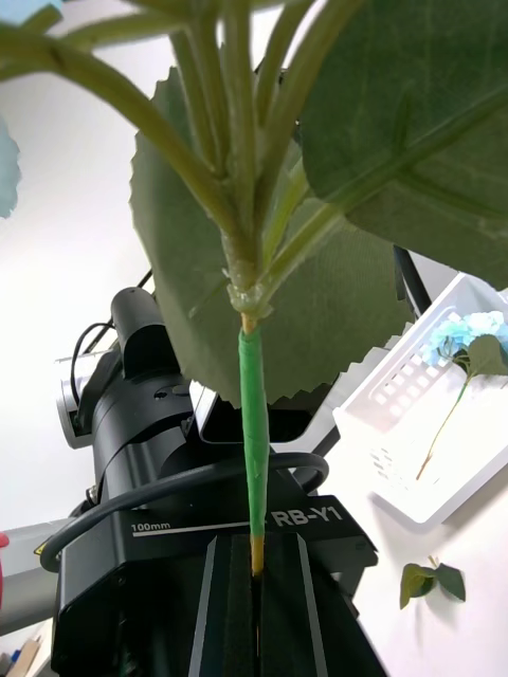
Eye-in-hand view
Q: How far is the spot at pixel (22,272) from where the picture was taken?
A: 217.7 centimetres, roughly.
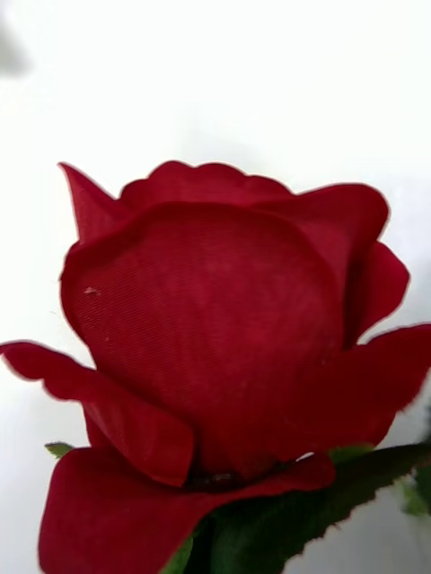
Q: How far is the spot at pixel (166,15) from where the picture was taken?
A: 17.6 centimetres, roughly.
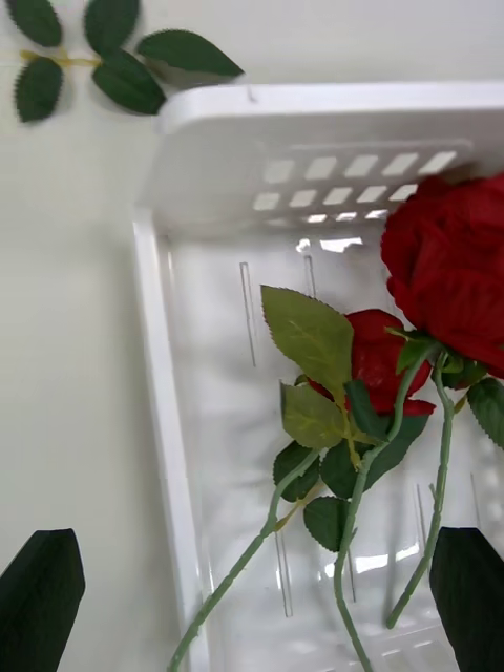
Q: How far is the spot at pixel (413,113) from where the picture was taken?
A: 19.8 centimetres, roughly.
